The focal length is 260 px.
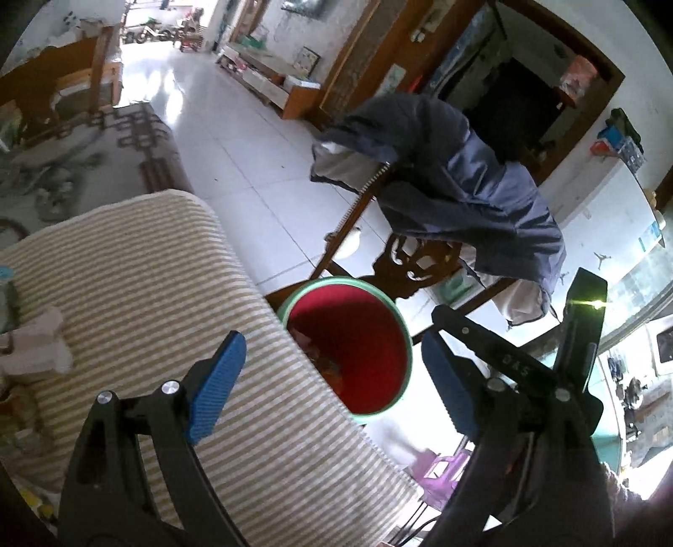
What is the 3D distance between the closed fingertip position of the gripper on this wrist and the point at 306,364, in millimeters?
153

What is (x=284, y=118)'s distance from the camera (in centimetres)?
218.2

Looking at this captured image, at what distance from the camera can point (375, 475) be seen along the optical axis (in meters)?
0.202

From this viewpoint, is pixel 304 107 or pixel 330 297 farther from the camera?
pixel 304 107

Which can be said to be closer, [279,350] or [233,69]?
[279,350]

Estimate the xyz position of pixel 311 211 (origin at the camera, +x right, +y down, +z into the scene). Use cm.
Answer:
(-14.9, -32.4, 156.8)

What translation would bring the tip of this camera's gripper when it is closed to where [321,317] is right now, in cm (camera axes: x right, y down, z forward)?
(-2.6, 7.1, 37.4)

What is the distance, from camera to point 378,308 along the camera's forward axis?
1.546ft

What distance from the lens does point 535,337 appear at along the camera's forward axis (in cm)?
125.1

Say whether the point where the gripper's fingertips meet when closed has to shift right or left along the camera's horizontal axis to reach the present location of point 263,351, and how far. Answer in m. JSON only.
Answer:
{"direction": "left", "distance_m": 0.073}

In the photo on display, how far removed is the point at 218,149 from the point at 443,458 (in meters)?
2.252

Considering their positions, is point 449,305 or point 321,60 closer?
point 449,305

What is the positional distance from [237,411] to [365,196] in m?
0.492

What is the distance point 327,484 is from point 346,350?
355 mm

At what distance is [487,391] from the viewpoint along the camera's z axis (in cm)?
6.7

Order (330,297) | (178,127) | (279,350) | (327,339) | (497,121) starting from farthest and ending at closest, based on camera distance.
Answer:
(497,121) > (178,127) > (327,339) > (330,297) > (279,350)

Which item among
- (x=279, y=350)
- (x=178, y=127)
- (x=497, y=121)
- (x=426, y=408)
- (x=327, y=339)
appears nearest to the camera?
(x=279, y=350)

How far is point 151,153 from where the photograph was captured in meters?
0.324

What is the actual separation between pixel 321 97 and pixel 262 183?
1.319m

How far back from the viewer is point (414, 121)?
0.432 m

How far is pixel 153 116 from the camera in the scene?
37.6 centimetres

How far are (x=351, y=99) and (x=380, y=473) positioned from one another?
2.451 metres

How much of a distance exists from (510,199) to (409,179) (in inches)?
8.18

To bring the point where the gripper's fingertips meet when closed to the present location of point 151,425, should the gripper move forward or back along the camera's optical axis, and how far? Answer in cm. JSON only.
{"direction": "back", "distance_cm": 8.1}

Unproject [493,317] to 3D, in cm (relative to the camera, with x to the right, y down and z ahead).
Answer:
(119.4, 40.3, 166.2)

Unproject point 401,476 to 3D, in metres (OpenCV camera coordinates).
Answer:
(0.074, 0.237, 0.208)

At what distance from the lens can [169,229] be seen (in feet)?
0.892
